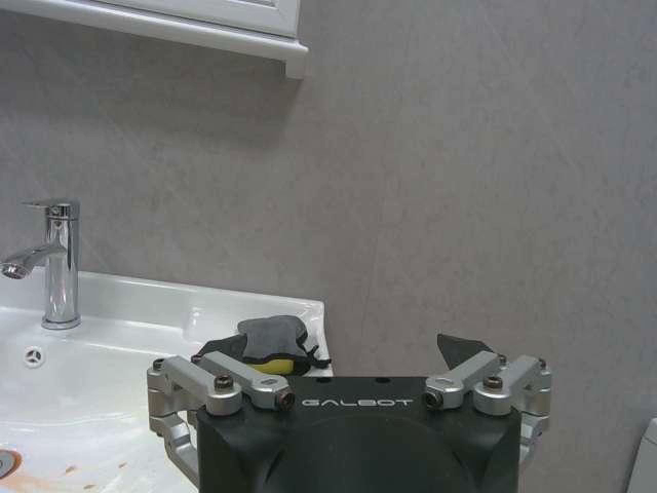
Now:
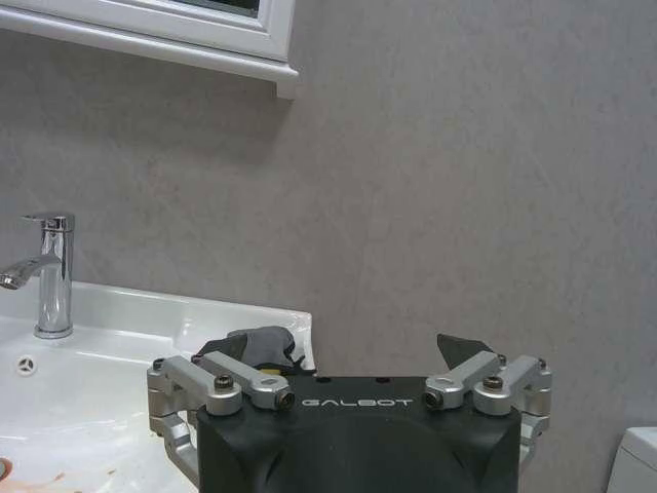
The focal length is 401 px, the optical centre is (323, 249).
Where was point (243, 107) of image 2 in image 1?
[251, 88]
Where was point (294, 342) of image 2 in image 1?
[306, 331]
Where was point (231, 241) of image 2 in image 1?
[240, 228]
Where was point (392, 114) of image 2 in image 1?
[406, 93]
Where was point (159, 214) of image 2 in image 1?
[166, 201]
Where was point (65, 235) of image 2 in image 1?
[70, 223]
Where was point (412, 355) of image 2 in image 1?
[427, 345]
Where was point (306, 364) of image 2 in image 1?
[320, 353]
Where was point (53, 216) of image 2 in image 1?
[58, 203]
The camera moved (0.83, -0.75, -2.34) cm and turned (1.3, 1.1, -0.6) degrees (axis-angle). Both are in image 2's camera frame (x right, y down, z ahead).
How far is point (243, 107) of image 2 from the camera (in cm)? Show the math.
Same point in image 1: (251, 88)
Lens distortion: small
Without the rotation = (251, 88) rotated by (-1.3, -1.1, 0.6) degrees = (245, 97)
Parallax in y = 97 - 107 = -10 px
Pixels from centre = 97 - 249 = -152 px
Depth = (focal length * move down - pixels from centre * move ahead) / parallax = (401 * (-0.75) - (-152) * (-2.34)) / (-10) = (-300.75 - 355.68) / (-10) = -656.43 / (-10) = 65.6 cm
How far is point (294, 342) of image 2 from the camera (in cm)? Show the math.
Same point in image 1: (306, 331)
Lens distortion: small
Without the rotation = (306, 331) rotated by (-1.3, -1.1, 0.6) degrees = (297, 340)
Parallax in x = 297 - 294 = 3 px, too small to triangulate
Estimated depth: about 64.4 cm
